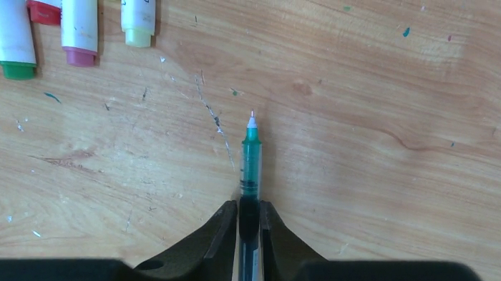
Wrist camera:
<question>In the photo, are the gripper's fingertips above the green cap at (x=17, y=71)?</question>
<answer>No.</answer>
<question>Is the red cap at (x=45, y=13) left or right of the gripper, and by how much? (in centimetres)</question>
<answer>Taken left-right from the claw, the red cap at (x=45, y=13) is located 8 cm to the left.</answer>
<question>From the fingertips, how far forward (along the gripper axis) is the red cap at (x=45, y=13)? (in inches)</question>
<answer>Moving straight along its axis, the tool tip reaches the level of the red cap at (x=45, y=13) after 2 in.</answer>
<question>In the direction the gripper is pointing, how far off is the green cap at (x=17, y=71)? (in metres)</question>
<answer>Depth-wise, along the approach, the green cap at (x=17, y=71) lies in front of the fingers by 0.03 m.</answer>
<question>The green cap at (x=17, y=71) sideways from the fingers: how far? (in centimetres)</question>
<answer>The TCP must translate sideways to align with the green cap at (x=17, y=71), by 10 cm to the left.</answer>
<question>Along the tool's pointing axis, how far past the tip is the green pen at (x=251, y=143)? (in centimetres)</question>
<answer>The fingertips would draw even with the green pen at (x=251, y=143) after a forward move of 2 cm.</answer>
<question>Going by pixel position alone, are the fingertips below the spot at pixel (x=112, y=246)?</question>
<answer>No.</answer>
